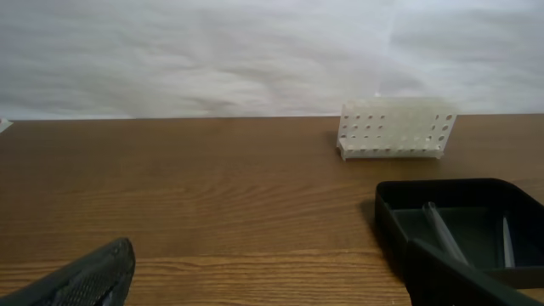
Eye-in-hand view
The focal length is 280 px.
[request] How far does the tray at [391, 225] lie from the point of view of this shot? In mm, please. Digits only.
[reply] 308
[request] Longest side of the rack at [395, 127] — how long? In mm, please. Digits only.
[reply] 189
[request] how wide the rack at [395, 127] is? In mm, please. Digits only.
[reply] 103
